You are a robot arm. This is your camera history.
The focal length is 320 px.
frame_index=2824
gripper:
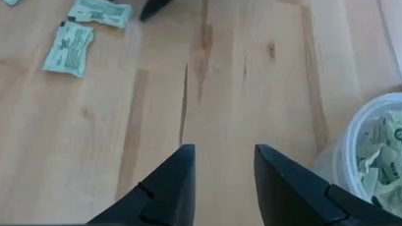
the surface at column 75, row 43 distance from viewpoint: 28.0cm
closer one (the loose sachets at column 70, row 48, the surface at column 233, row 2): the loose sachets at column 70, row 48
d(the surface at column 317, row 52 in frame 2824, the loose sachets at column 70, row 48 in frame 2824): 23.9cm
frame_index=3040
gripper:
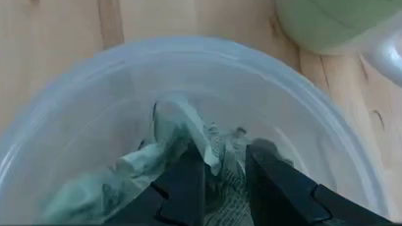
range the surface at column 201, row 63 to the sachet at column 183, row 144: 2.5cm
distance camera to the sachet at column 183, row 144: 9.7cm
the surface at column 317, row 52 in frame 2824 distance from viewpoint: 32.8cm
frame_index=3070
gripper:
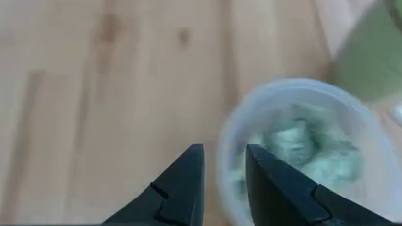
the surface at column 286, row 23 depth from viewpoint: 32.2cm
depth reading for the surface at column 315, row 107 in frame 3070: 19.5cm
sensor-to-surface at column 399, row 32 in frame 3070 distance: 20.3cm
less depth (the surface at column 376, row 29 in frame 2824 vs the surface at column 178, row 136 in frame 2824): the surface at column 178, row 136 in frame 2824
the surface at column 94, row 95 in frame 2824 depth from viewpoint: 26.7cm
